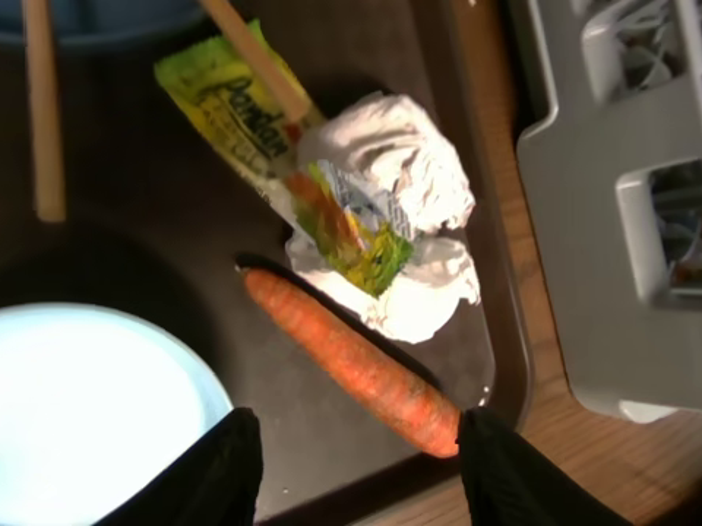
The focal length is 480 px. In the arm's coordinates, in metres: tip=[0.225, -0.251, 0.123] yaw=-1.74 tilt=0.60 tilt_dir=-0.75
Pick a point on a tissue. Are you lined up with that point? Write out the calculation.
Tissue: at (397, 146)
Where the gripper would land, going straight down: (253, 348)
Gap right in the picture ≈ 0.049 m
Gap up in the picture ≈ 0.085 m
Picture right, in the arm's axes = (cos(yaw), sin(yaw)) = (cos(-1.74), sin(-1.74)) = (-0.168, -0.986)
Picture up, in the arm's axes = (-sin(yaw), cos(yaw)) = (0.986, -0.168)
Move = gap right · picture right + gap up · picture up = 0.049 · (-0.168, -0.986) + 0.085 · (0.986, -0.168) = (0.076, -0.063) m
Target = tip + move = (0.225, -0.251) + (0.076, -0.063) = (0.301, -0.314) m
Length of the move = √(0.076² + (-0.063)²) = 0.099 m
Lined up (within 0.02 m)? 0.099 ≥ 0.02, so no
